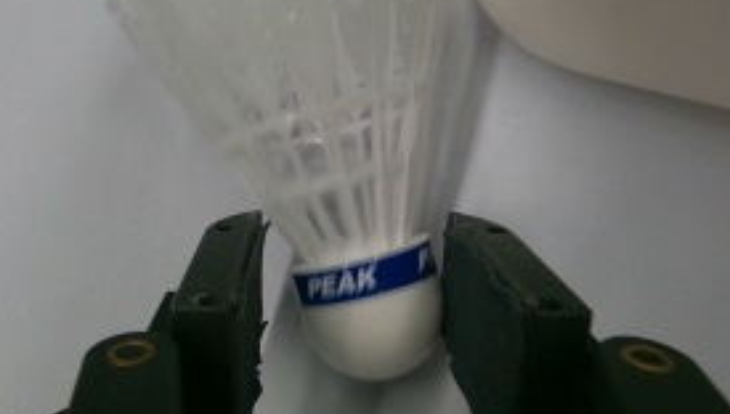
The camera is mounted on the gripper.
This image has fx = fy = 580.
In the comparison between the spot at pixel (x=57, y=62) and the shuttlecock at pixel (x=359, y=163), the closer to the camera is the shuttlecock at pixel (x=359, y=163).
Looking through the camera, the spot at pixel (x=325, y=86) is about 84 millimetres away.
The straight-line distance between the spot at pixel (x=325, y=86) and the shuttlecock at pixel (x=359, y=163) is 12 millimetres.
